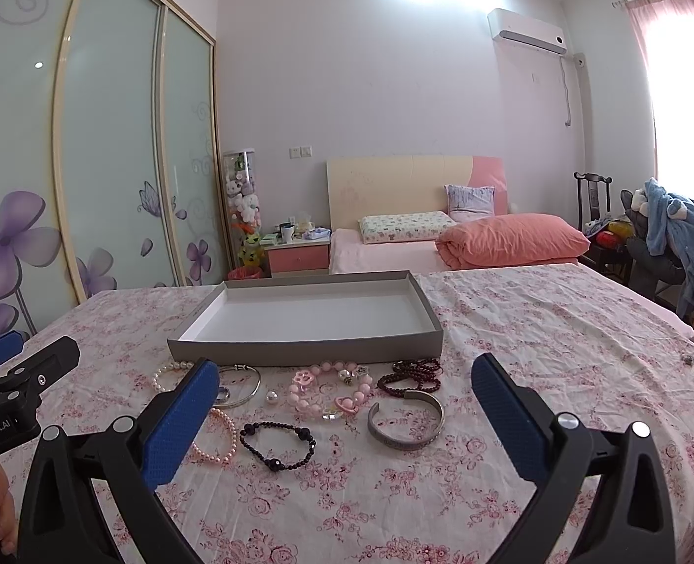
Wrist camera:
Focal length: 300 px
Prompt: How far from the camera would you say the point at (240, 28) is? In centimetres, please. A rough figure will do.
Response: 179 centimetres

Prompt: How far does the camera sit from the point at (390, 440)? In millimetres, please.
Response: 217 millimetres

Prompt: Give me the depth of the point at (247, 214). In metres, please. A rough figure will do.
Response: 2.16 metres

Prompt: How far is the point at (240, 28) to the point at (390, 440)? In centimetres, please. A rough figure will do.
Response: 291 centimetres

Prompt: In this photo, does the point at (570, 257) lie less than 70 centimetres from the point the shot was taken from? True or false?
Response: false

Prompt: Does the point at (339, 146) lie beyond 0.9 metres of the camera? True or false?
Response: true

